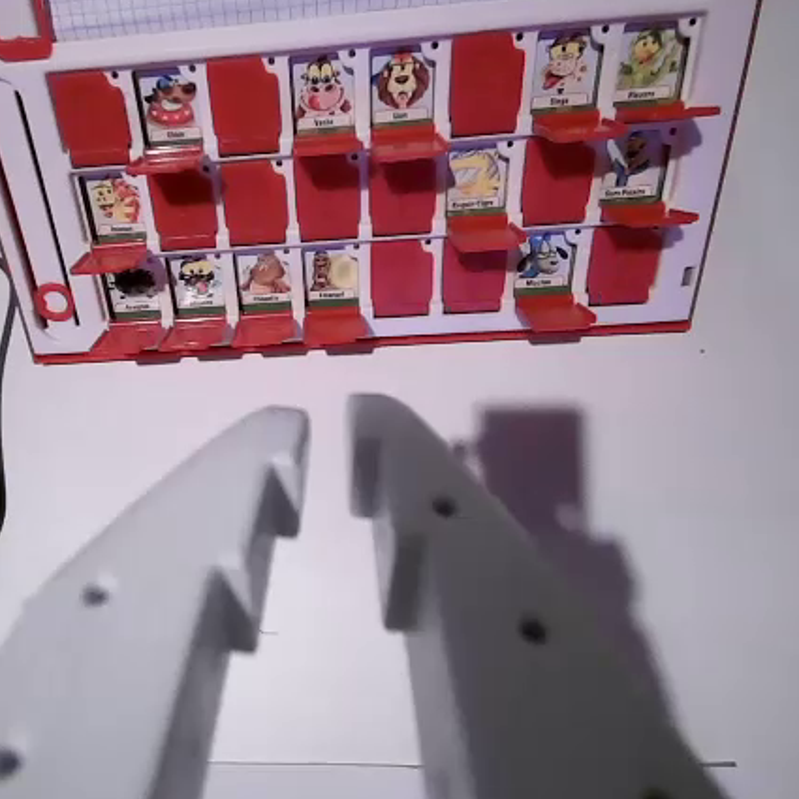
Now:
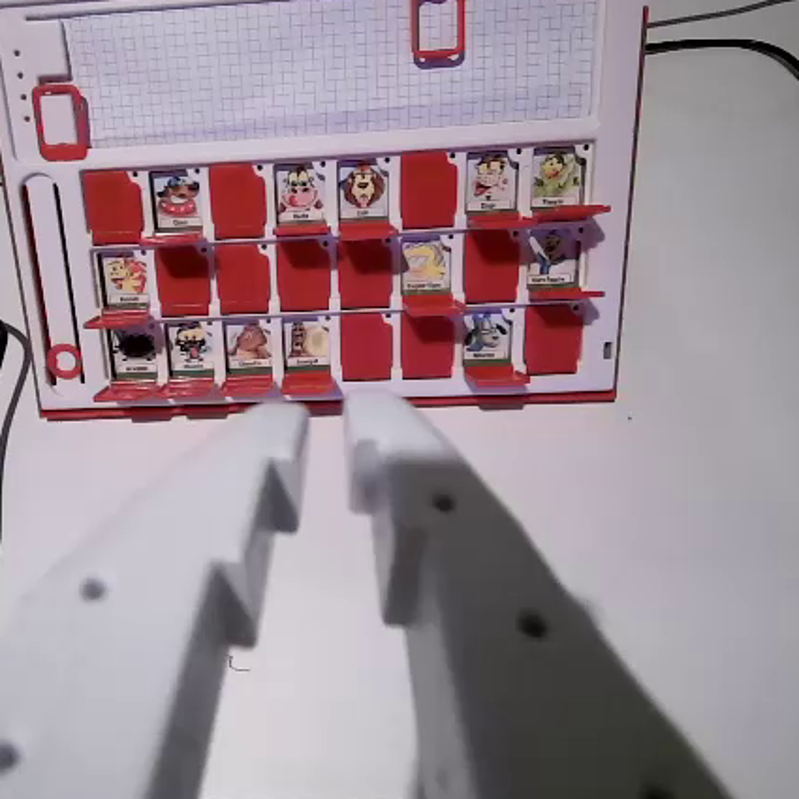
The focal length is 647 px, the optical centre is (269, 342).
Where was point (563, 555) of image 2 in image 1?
[618, 509]
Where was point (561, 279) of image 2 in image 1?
[640, 191]
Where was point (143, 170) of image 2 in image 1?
[125, 69]
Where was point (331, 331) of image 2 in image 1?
[361, 261]
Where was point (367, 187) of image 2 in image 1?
[407, 81]
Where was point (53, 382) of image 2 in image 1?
[44, 325]
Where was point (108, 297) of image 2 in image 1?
[96, 228]
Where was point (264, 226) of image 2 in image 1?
[278, 137]
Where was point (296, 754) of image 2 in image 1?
[328, 717]
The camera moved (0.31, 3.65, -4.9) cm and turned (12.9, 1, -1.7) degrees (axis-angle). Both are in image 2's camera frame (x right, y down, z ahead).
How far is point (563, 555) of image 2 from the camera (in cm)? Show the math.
In image 1: (618, 509)
Lens distortion: small
With the camera's turn undone = (618, 509) rotated by (-12.9, -1, 1.7) degrees = (627, 686)
Shift in y = 686 - 555 = 131 px
Pixels from centre = 686 - 342 = 344 px
Depth = (focal length * move down - pixels from centre * move ahead) / shift = (647 * 3.65 - 344 * (-4.9)) / 131 = (2361.55 - (-1685.6)) / 131 = 4047.15 / 131 = 30.9 cm
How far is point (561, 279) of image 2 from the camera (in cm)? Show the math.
In image 1: (640, 191)
Lens distortion: small
With the camera's turn undone = (640, 191) rotated by (-12.9, -1, 1.7) degrees = (618, 350)
Shift in y = 350 - 279 = 71 px
Pixels from centre = 350 - 342 = 8 px
Depth = (focal length * move down - pixels from centre * move ahead) / shift = (647 * 3.65 - 8 * (-4.9)) / 71 = (2361.55 - (-39.2)) / 71 = 2400.75 / 71 = 33.8 cm
